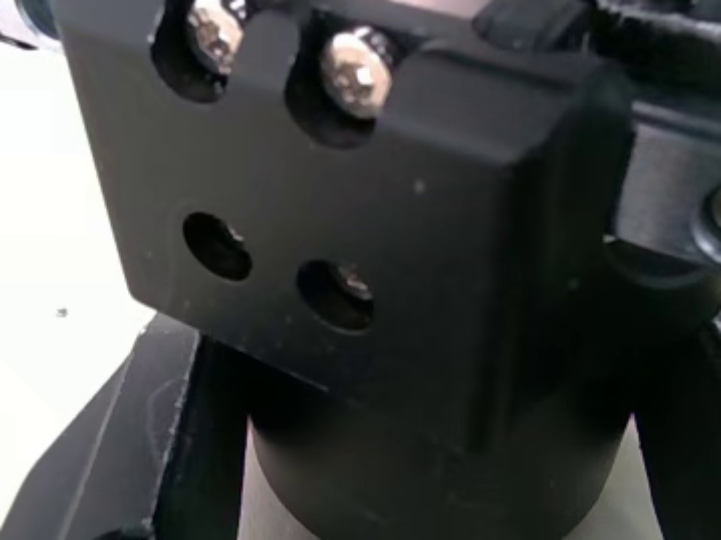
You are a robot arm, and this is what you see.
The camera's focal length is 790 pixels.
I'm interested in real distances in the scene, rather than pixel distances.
d(the spot at pixel 165,276, the spot at pixel 689,440) = 49 millimeters
lens-to-spot at pixel 663,292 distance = 60 millimeters
depth to the spot at pixel 617,253 = 56 millimeters
straight-line distance the spot at pixel 663,292 to the spot at pixel 617,253 = 7 millimeters
distance from the spot at pixel 352,520 to the spot at pixel 207,476 = 18 millimeters
the spot at pixel 292,448 camera distance = 80 millimeters
the spot at pixel 165,276 depth from viewpoint = 61 millimeters
the spot at pixel 207,476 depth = 69 millimeters
